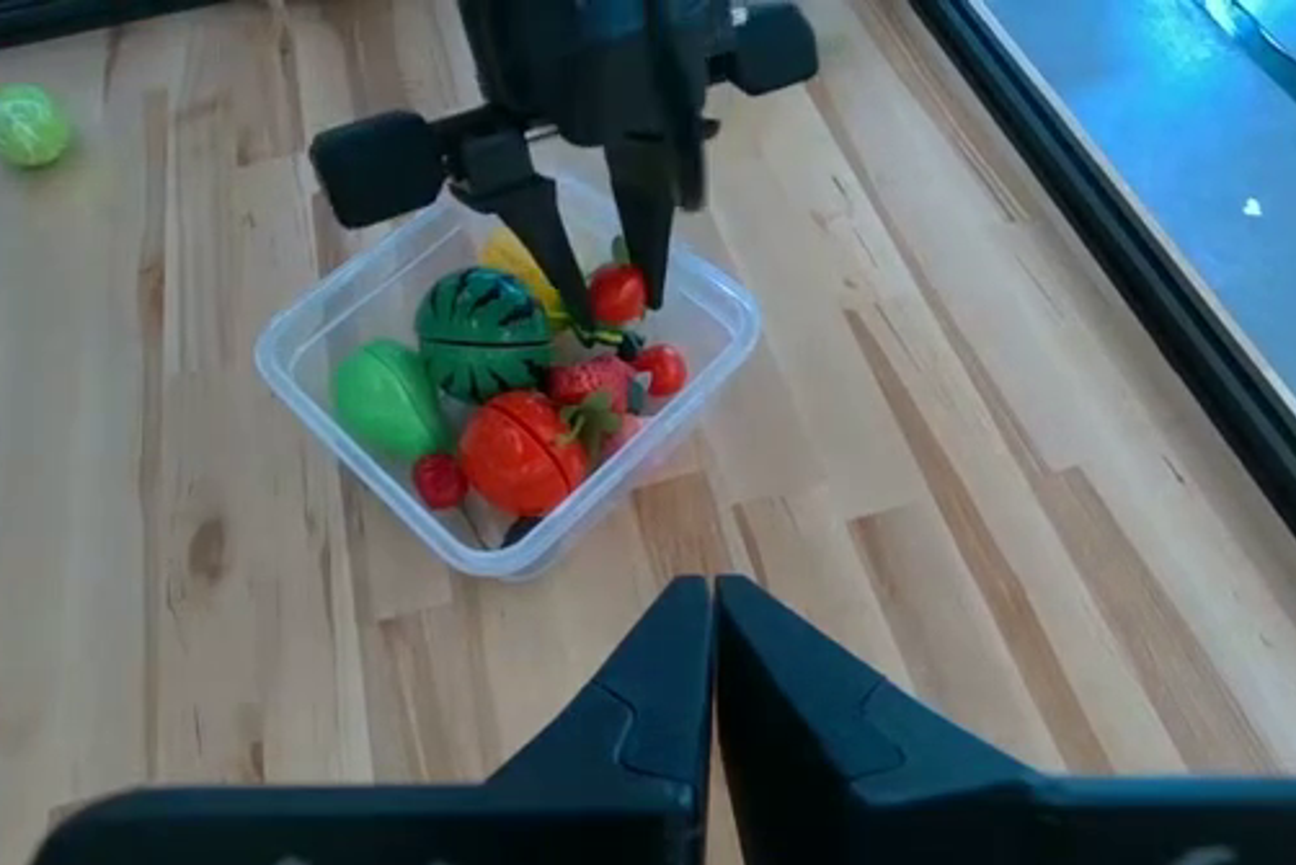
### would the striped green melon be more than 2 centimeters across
Yes

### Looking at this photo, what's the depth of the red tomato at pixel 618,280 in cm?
35.5 centimeters

